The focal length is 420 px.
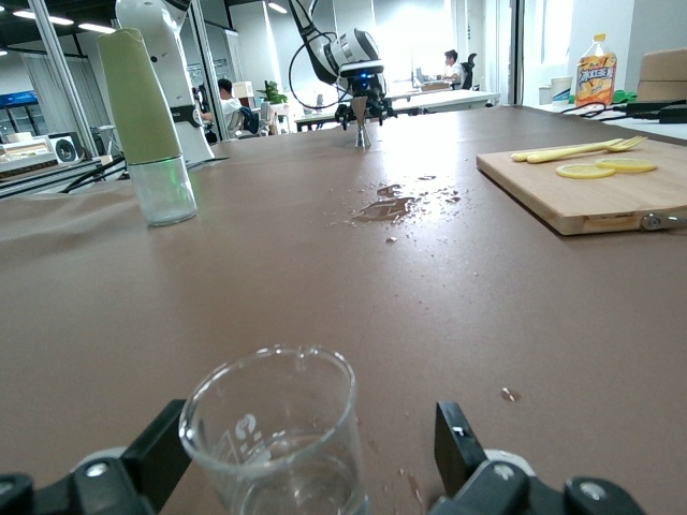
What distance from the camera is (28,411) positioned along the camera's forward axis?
0.718ft

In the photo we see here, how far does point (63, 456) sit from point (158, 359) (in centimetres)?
7.1

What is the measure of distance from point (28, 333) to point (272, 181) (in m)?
0.492

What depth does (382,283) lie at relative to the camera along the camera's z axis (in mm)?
307

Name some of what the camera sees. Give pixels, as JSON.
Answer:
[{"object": "beaker", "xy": [274, 428]}]

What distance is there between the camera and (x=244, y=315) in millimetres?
288

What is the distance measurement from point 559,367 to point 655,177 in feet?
1.057

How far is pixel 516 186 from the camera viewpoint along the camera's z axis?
44.9 centimetres

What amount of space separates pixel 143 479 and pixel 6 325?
0.992ft

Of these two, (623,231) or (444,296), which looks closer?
(444,296)

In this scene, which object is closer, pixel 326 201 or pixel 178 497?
pixel 178 497

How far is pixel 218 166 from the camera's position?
101.5 cm

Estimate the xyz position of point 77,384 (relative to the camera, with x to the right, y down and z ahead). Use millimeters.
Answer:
(-154, 72, 236)

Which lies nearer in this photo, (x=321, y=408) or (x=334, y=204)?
(x=321, y=408)

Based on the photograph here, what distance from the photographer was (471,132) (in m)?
1.018

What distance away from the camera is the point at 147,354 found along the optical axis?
0.845ft

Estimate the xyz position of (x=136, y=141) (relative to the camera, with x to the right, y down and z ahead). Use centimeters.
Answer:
(-26.1, -14.8, 51.5)

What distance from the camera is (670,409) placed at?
0.167 m
